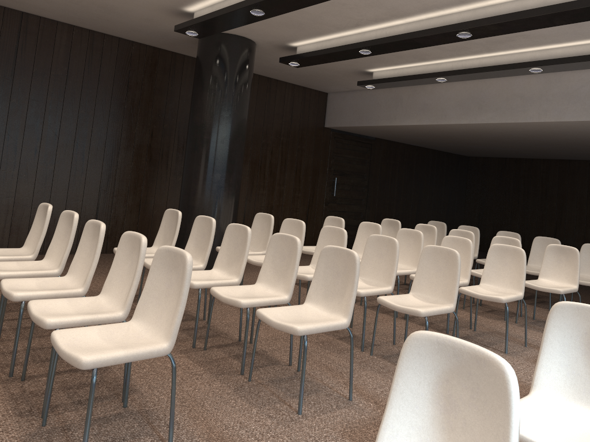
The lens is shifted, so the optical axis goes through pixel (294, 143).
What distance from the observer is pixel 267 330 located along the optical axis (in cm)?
440

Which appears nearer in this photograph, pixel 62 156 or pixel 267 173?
pixel 62 156

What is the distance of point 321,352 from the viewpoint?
3.95 metres

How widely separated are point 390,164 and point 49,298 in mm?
9173

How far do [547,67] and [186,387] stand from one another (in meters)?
5.14

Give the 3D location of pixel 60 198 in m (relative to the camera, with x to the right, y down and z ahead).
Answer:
(-3.20, 0.76, 6.90)

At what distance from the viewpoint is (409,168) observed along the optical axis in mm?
11956

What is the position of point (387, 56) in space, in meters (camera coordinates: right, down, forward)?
(1.28, -1.20, 6.98)

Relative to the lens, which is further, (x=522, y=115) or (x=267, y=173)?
(x=267, y=173)

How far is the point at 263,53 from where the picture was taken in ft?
24.6

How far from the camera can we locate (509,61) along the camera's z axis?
247 inches

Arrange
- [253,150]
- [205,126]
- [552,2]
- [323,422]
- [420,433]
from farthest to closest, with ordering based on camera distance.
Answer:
[253,150]
[205,126]
[552,2]
[323,422]
[420,433]

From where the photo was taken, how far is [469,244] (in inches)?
208

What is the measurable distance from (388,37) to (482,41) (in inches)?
47.7

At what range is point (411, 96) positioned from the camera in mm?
8605

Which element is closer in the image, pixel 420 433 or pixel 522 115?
pixel 420 433

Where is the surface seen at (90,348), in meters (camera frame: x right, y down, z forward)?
(-0.93, 0.94, 2.30)

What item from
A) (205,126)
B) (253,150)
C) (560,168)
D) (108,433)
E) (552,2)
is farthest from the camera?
(560,168)

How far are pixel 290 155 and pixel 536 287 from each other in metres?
5.10

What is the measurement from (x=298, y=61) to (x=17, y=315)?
14.2ft

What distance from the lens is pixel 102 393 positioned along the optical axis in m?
2.87

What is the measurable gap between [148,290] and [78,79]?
5.14 meters

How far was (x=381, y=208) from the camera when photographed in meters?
11.3
